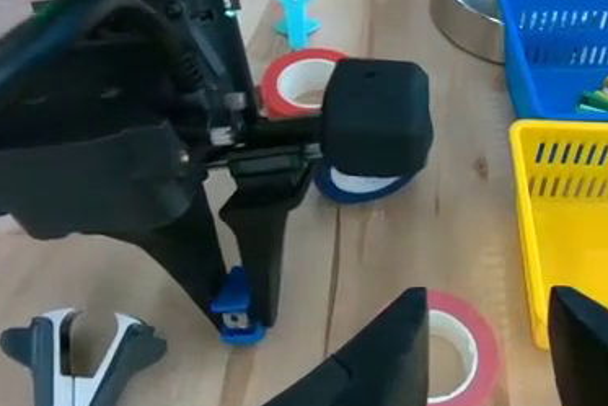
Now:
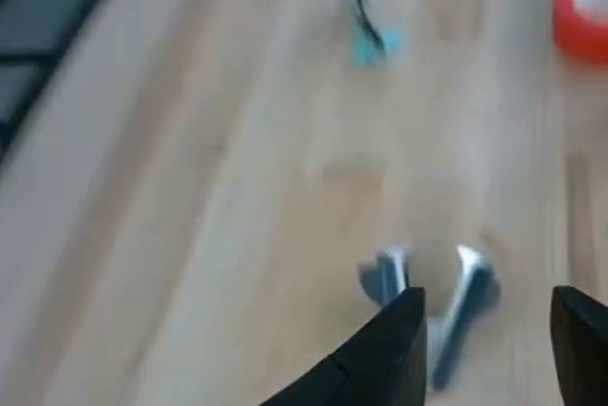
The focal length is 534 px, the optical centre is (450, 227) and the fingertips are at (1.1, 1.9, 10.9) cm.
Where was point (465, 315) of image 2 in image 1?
[117, 372]
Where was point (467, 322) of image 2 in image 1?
[123, 377]
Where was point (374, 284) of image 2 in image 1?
[21, 344]
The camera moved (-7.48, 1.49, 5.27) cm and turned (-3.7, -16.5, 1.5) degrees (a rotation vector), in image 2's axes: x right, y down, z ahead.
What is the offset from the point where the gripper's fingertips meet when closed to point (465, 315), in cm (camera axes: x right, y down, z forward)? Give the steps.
Same point in image 1: (117, 372)
Lens distortion: small
Without the rotation = (117, 372) rotated by (3.7, 16.5, -1.5) degrees = (308, 326)
Parallax in x = 308 - 465 = -157 px
Pixels from centre = 308 - 450 = -142 px
Depth = (focal length * move right - pixels from centre * move ahead) / parallax = (534 * (-7.48) - (-142) * 5.27) / (-157) = (-3994.32 - (-748.34)) / (-157) = -3245.98 / (-157) = 20.7 cm
Right of the camera = (x - centre x) * depth / focal length = (465 - 450) * 20.7 / 534 = 0.6 cm
Down from the camera = (y - centre y) * depth / focal length = (315 - 227) * 20.7 / 534 = 3.4 cm
From the fingertips = (right, down, depth) - fingertips = (0.6, 3.4, 20.7) - (1.1, 1.9, 10.9) = (-0.5, 1.5, 9.8) cm
If I closed now, would that point be between the fingertips? no
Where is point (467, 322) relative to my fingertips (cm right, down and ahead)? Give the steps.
Same point in image 1: (123, 377)
Lens distortion: small
Without the rotation = (123, 377) rotated by (3.7, 16.5, -1.5) degrees = (313, 331)
Parallax in x = 313 - 467 = -154 px
Pixels from centre = 313 - 450 = -137 px
Depth = (focal length * move right - pixels from centre * move ahead) / parallax = (534 * (-7.48) - (-137) * 5.27) / (-154) = (-3994.32 - (-721.99)) / (-154) = -3272.33 / (-154) = 21.2 cm
Right of the camera = (x - centre x) * depth / focal length = (467 - 450) * 21.2 / 534 = 0.7 cm
Down from the camera = (y - centre y) * depth / focal length = (322 - 227) * 21.2 / 534 = 3.8 cm
From the fingertips = (right, down, depth) - fingertips = (0.7, 3.8, 21.2) - (1.1, 1.9, 10.9) = (-0.4, 1.9, 10.3) cm
If I closed now, would that point be between the fingertips? no
